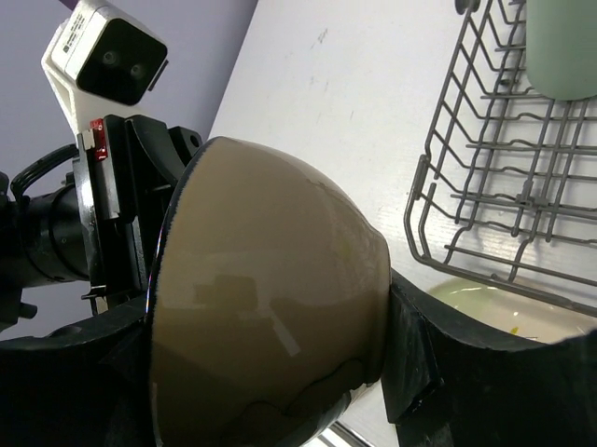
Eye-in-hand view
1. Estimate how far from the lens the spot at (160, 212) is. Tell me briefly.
Depth: 182 millimeters.
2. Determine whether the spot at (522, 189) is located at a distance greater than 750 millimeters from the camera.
no
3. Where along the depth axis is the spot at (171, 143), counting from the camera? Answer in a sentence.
The camera is 190 millimeters from the spot at (171, 143).
